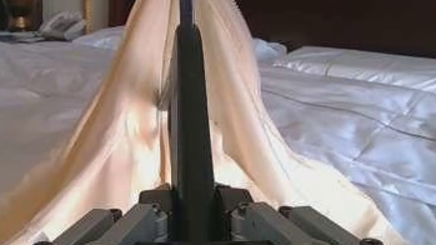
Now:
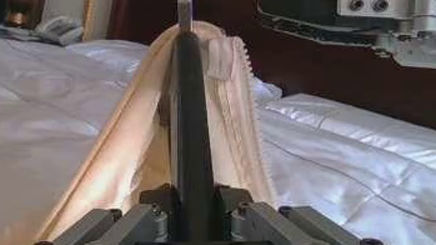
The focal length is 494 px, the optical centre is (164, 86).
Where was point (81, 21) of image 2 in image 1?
[82, 14]
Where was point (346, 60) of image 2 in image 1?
[343, 7]
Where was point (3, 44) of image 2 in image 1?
[14, 49]
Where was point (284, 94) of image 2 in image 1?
[289, 50]
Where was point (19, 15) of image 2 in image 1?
[21, 19]
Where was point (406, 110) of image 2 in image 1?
[409, 45]
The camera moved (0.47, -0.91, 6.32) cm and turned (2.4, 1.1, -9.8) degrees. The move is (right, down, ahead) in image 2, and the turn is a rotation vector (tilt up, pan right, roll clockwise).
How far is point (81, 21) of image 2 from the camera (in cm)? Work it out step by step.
Same point in image 1: (82, 14)
Lens distortion: small
With the camera's turn undone = (82, 14) rotated by (-2.4, -1.1, 9.8) degrees = (84, 21)
Shift in x = 84 - 81 = 3 px, too small to triangulate
Depth ≈ 261.0 cm
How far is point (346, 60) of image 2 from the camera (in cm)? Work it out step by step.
Same point in image 1: (343, 7)
Lens distortion: small
With the camera's turn undone = (343, 7) rotated by (-2.4, -1.1, 9.8) degrees = (341, 59)
Shift in x = 341 - 346 = -5 px, too small to triangulate
Depth ≈ 174.0 cm
